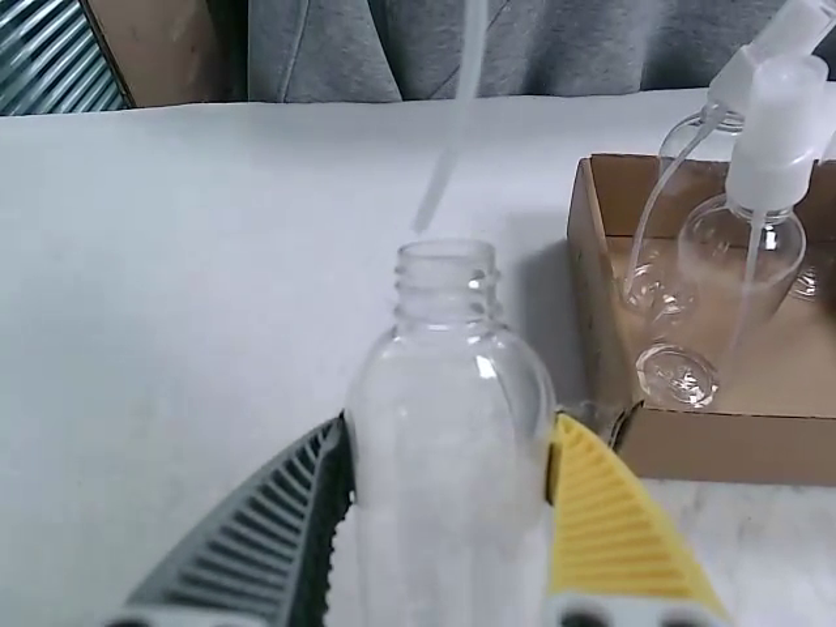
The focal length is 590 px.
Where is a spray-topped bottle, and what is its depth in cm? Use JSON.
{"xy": [733, 261], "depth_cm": 21.1}
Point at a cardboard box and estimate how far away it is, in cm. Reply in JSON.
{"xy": [767, 431], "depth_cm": 20.8}
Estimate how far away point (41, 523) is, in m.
0.231
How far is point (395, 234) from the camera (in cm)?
34.0
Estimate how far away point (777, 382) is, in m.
0.266
